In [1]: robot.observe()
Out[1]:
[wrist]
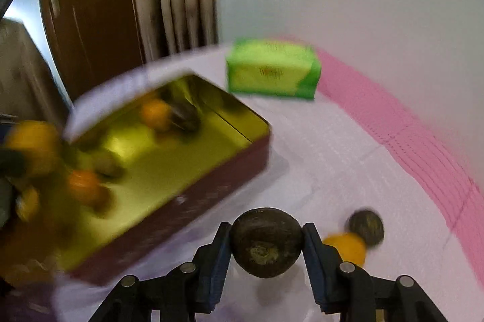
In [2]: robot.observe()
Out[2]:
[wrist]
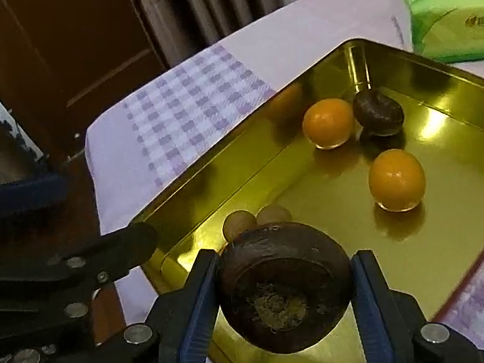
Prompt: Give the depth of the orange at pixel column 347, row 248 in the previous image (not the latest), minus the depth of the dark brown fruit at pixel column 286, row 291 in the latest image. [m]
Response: 0.035m

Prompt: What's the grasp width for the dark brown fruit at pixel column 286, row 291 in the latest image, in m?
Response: 0.038m

